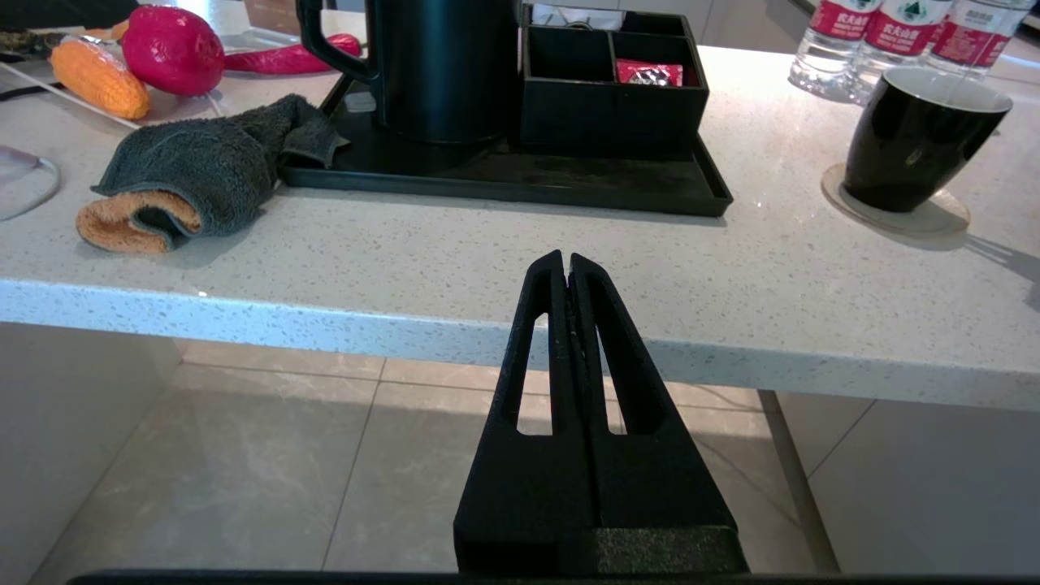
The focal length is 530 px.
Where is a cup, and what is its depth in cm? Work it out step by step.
Position in the image: (913, 146)
Edges: (883, 211), (956, 72)
Apparent size = √((956 − 883)² + (211 − 72)²) = 157 px
Actual size ≈ 12.7 cm
Depth = focal length × actual size / apparent size = 530 × 12.7 / 157 = 42.9 cm
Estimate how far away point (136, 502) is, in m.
1.123
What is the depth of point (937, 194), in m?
0.479
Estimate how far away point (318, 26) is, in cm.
41.3
